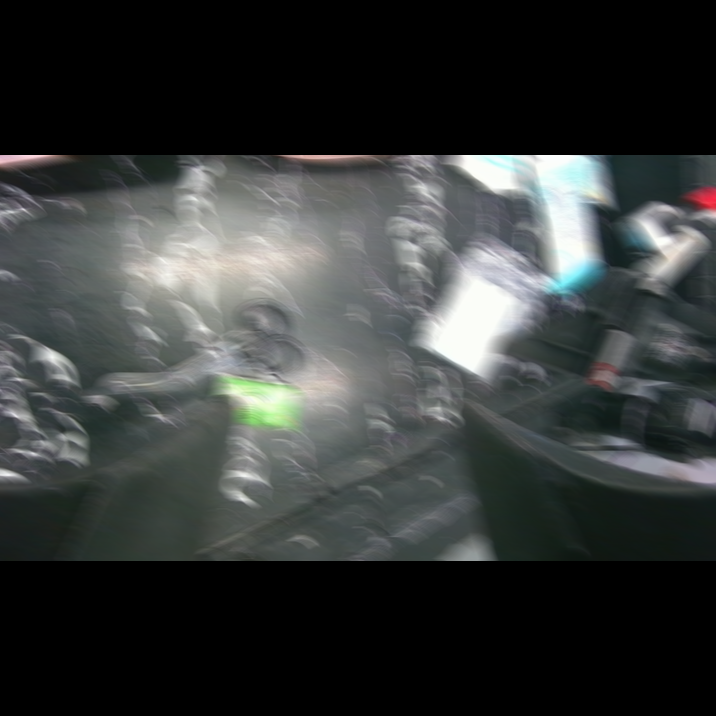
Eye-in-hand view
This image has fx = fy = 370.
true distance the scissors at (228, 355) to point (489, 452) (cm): 21.5
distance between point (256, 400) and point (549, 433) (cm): 41.1
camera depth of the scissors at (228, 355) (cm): 27.6
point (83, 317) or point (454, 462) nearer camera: point (83, 317)
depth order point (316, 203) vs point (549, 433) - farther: point (549, 433)
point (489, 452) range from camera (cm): 11.3
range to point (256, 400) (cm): 27.0
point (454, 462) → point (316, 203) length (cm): 30.5
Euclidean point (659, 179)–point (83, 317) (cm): 64.8
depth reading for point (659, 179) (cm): 46.4
